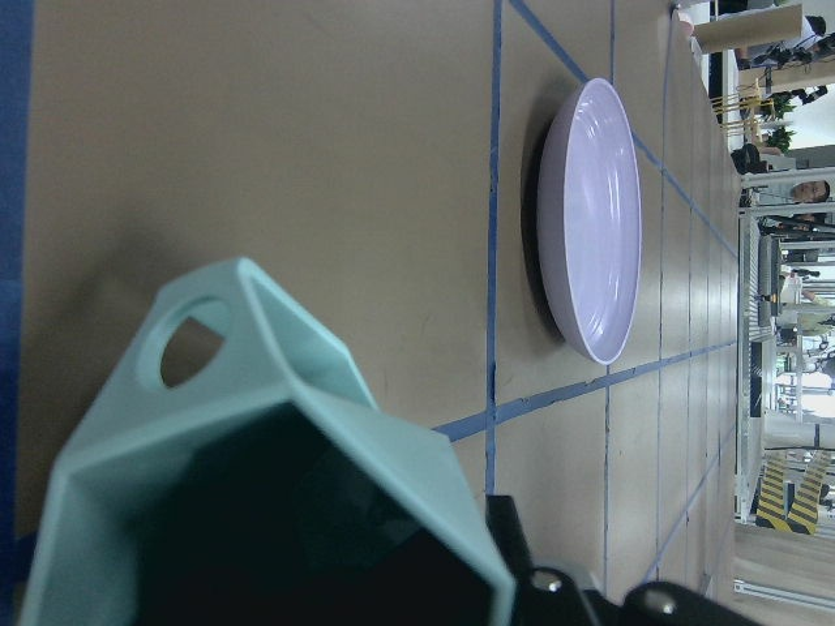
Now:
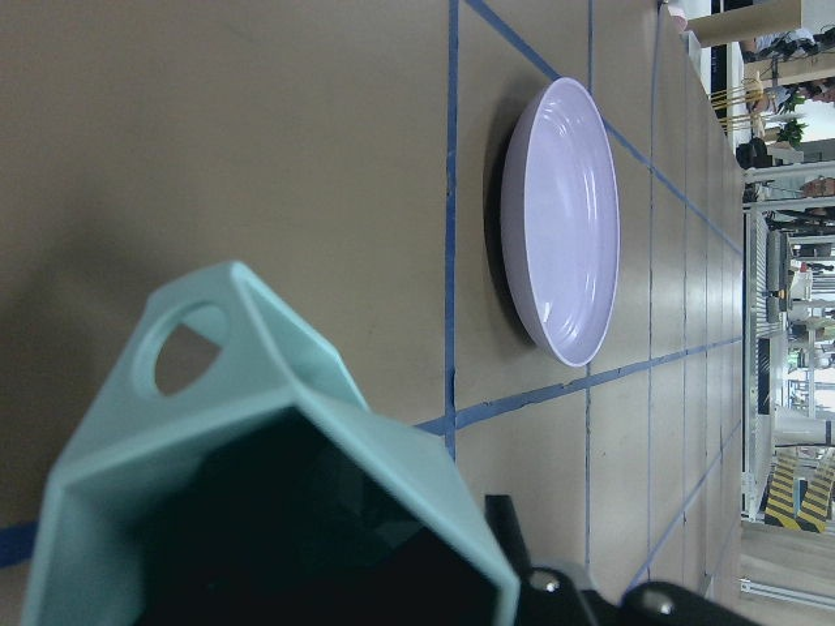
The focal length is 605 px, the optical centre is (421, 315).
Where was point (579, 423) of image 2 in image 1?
[600, 421]
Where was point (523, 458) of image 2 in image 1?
[552, 455]
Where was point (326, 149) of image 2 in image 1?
[389, 142]
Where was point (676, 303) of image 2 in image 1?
[682, 304]
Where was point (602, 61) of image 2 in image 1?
[622, 64]
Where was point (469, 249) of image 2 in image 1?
[508, 246]
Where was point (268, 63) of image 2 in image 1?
[340, 55]
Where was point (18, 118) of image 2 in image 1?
[126, 101]
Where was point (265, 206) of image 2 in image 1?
[336, 197]
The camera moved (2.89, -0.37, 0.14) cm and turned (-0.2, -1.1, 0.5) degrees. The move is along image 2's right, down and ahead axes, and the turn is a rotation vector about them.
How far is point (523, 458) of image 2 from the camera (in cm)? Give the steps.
In image 1: (552, 455)
Lens distortion: small
Without the rotation = (552, 455) rotated by (0.2, 1.1, -0.5) degrees = (565, 452)
Parallax in x = 565 - 523 = 42 px
Pixels from centre = 565 - 421 = 144 px
Depth = (focal length · move right - pixels from centre · move ahead) / parallax = (605 · 2.89 - 144 · 0.14) / 42 = (1748.45 - 20.16) / 42 = 1728.29 / 42 = 41.1 cm
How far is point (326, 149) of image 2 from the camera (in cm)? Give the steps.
In image 1: (389, 142)
Lens distortion: small
Without the rotation = (389, 142) rotated by (0.2, 1.1, -0.5) degrees = (399, 140)
Parallax in x = 399 - 326 = 73 px
Pixels from centre = 399 - 421 = -22 px
Depth = (focal length · move right - pixels from centre · move ahead) / parallax = (605 · 2.89 - (-22) · 0.14) / 73 = (1748.45 - (-3.08)) / 73 = 1751.53 / 73 = 24.0 cm
